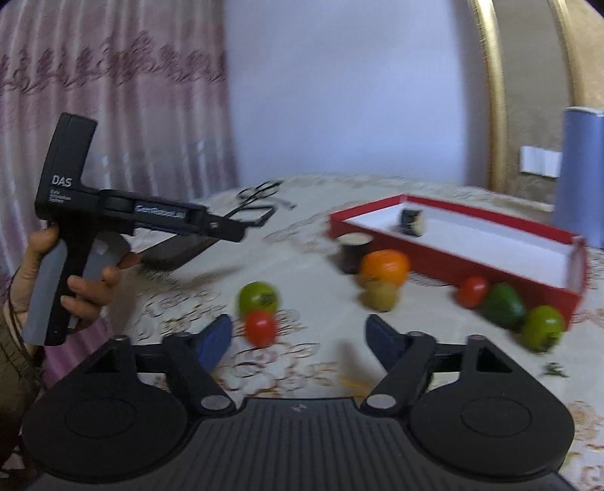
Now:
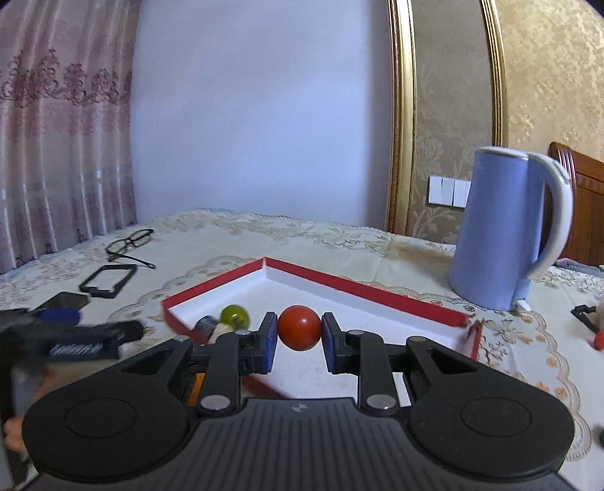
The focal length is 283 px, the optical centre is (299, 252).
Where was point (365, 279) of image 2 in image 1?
hidden
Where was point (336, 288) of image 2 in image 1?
[469, 216]
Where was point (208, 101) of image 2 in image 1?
[309, 77]
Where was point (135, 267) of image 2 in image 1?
[273, 207]
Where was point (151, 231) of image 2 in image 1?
[279, 183]
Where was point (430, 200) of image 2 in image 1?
[523, 169]
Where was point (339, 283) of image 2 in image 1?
[471, 211]
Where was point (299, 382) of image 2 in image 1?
hidden
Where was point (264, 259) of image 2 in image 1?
[401, 196]
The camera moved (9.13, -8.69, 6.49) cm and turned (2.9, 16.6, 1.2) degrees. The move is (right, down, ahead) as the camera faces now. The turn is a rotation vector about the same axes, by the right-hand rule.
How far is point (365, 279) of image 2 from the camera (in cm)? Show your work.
In image 1: hidden, so can't triangulate
Depth: about 44.2 cm
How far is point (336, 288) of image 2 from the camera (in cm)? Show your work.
In image 1: (469, 216)
Lens distortion: too large to triangulate
Depth: about 36.9 cm
